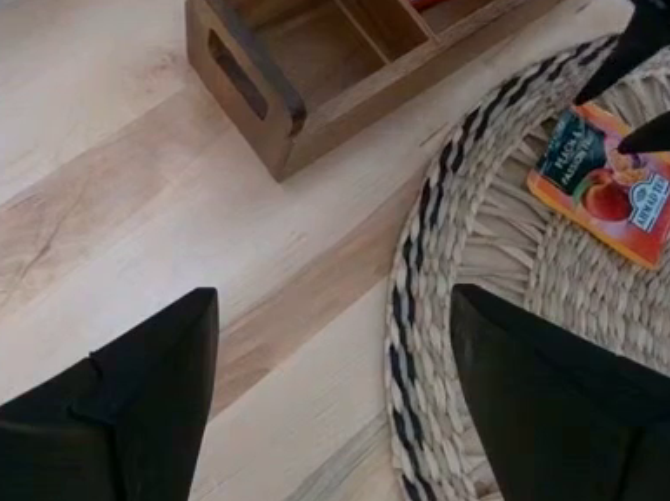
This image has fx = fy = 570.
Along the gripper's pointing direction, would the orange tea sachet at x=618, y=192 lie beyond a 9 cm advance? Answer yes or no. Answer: yes
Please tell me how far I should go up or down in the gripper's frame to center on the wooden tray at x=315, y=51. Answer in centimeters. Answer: 3.7 cm up
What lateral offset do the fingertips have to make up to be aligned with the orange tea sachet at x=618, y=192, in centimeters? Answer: 15.4 cm right
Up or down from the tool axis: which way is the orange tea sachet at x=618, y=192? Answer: down
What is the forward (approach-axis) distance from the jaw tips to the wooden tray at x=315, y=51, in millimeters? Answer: 195 mm
